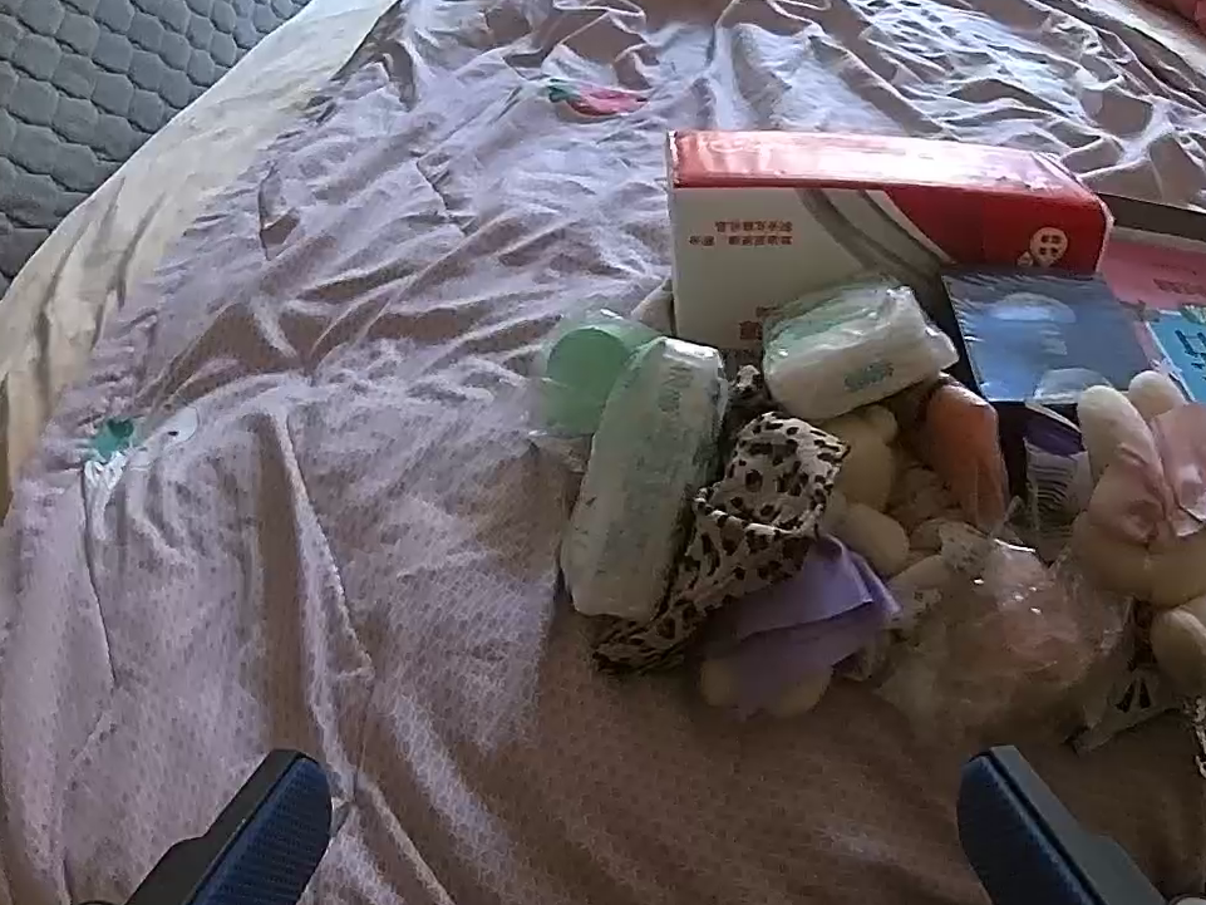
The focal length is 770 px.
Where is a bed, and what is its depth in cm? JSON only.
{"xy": [257, 362], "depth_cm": 32.3}
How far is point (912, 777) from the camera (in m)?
0.200
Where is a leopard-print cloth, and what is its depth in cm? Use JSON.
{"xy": [759, 512], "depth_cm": 19.8}
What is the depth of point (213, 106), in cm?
55.5
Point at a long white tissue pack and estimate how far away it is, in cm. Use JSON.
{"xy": [646, 475], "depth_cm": 20.4}
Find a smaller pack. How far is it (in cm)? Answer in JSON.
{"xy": [853, 368], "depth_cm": 21.5}
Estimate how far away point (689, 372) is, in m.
0.201
